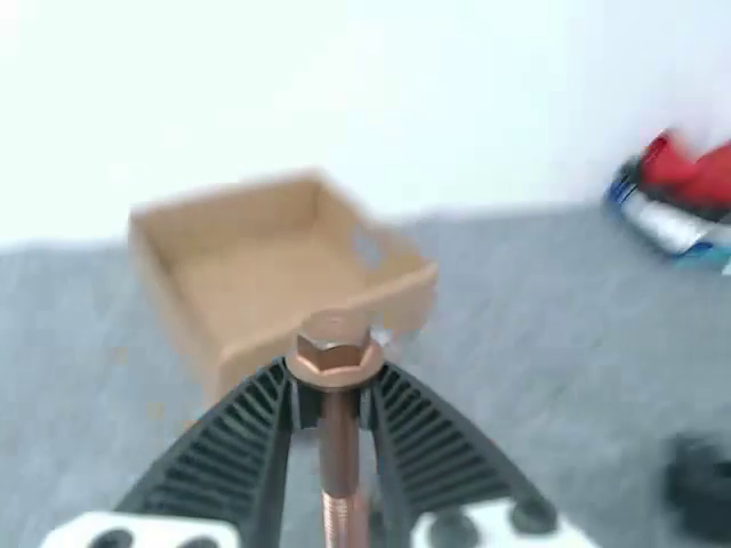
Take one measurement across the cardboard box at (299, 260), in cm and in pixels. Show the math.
True span ≈ 20.2 cm
Endpoints: (160, 310), (388, 230)
Span in pixels = sqrt((388 - 160)^2 + (310 - 230)^2) = 242 px
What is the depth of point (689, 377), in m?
0.47
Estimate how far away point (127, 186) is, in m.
0.48
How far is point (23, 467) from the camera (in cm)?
31.7
